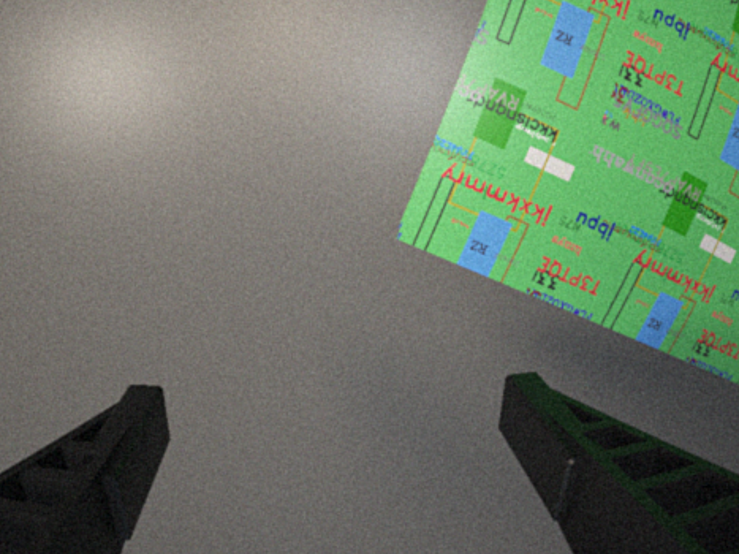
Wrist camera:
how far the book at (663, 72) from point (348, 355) 15.6 centimetres
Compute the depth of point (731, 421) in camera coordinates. 20.5 centimetres
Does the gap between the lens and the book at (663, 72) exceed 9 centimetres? yes
